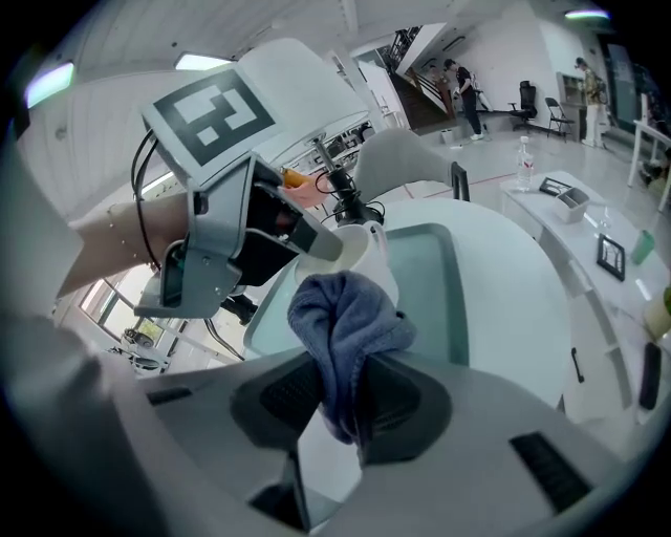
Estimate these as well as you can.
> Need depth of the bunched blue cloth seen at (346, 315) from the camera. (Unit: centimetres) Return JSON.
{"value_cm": 9.6}
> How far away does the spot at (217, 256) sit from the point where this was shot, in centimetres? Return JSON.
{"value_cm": 7.1}
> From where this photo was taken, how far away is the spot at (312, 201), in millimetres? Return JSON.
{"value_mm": 2230}
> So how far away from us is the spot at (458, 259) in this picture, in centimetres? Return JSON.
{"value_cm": 17.0}
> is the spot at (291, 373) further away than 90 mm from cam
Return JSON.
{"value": false}
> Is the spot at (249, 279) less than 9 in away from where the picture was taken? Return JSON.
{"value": true}
